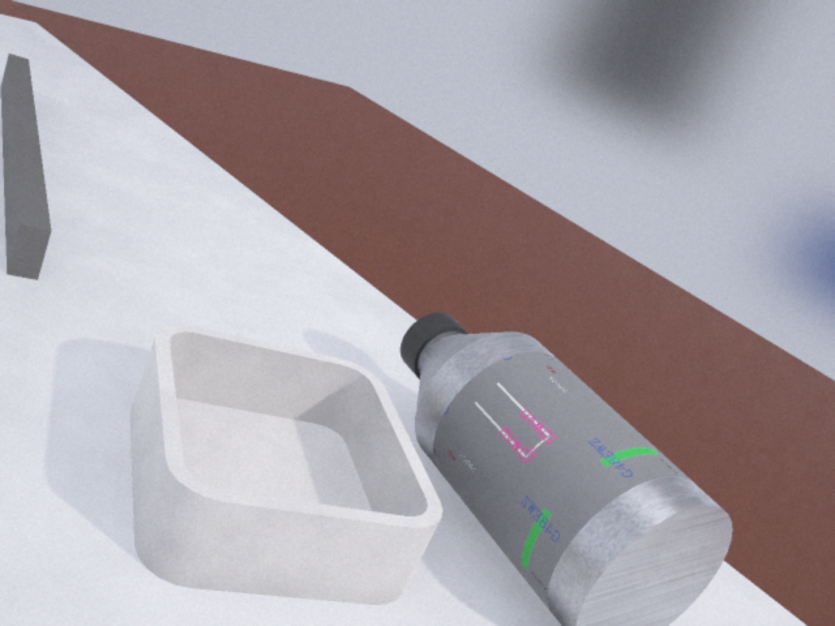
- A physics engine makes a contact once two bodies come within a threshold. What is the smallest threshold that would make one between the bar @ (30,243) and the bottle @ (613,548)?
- about 15.4 cm
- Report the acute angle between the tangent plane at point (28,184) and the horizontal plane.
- about 0°
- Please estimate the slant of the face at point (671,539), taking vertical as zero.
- about 0°
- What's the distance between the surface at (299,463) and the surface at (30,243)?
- about 15.0 cm
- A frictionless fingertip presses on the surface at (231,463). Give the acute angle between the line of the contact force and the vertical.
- about 0°
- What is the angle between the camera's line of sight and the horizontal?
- about 20°
